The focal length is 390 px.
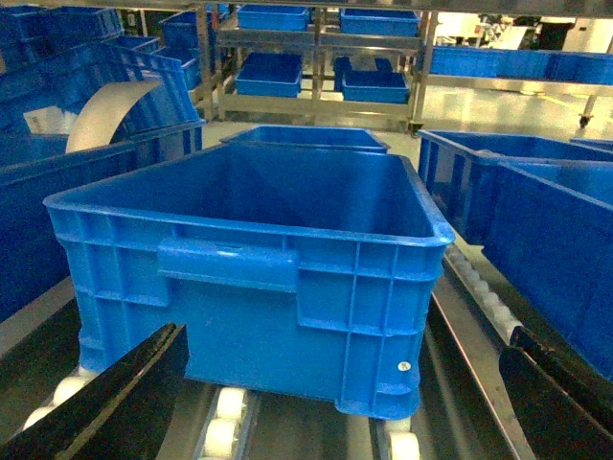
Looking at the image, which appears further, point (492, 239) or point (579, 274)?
point (492, 239)

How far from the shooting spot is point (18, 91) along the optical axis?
2.336ft

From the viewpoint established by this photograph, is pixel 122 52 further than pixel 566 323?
Yes

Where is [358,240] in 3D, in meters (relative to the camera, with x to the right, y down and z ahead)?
(0.031, 0.001, 0.273)

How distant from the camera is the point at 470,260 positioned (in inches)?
29.62

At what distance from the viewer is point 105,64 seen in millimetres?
714

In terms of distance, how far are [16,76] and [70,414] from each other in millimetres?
872

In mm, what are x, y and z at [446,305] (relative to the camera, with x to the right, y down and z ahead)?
(167, 84, 487)

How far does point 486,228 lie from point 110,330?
0.613 m

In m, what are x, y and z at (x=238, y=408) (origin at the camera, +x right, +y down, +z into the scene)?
(-0.068, 0.151, 0.339)

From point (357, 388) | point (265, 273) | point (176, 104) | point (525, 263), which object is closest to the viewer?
point (265, 273)

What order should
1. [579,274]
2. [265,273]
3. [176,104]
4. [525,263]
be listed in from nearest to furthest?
[265,273] < [579,274] < [525,263] < [176,104]

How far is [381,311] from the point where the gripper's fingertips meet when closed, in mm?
206

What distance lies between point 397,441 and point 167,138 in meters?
0.774

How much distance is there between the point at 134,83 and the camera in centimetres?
68.6

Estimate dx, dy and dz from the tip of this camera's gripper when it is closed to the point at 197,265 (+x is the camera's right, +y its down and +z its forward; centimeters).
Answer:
(-9.6, -0.2, 18.7)

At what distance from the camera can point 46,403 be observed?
1.159 ft

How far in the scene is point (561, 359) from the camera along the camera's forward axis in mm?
85

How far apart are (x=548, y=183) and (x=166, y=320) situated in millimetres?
494

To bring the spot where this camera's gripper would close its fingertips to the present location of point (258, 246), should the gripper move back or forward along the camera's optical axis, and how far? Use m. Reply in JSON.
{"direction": "forward", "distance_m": 0.188}

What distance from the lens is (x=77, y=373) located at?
0.375 meters

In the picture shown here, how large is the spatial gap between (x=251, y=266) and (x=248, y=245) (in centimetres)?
1.8

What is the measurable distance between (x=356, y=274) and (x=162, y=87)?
0.827 metres

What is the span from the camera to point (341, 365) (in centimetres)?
32.3

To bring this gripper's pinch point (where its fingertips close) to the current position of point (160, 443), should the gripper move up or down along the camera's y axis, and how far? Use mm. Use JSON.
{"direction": "down", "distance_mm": 24}

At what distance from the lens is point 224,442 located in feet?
1.035
